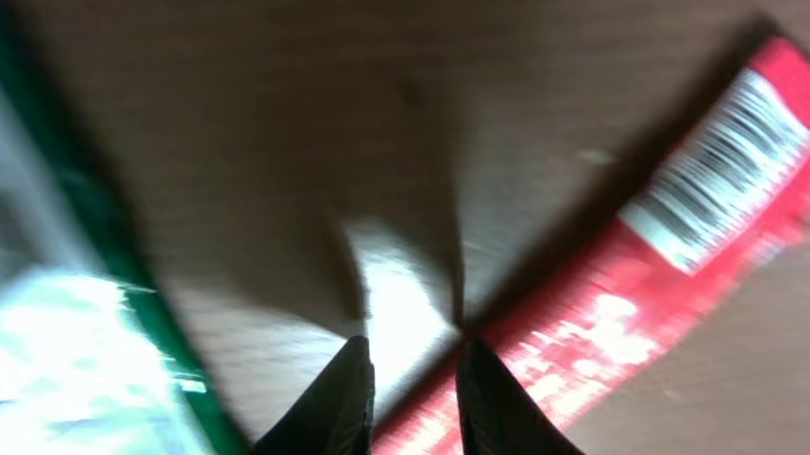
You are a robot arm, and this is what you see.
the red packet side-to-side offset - 7 cm to the right
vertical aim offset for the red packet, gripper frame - 4 cm up
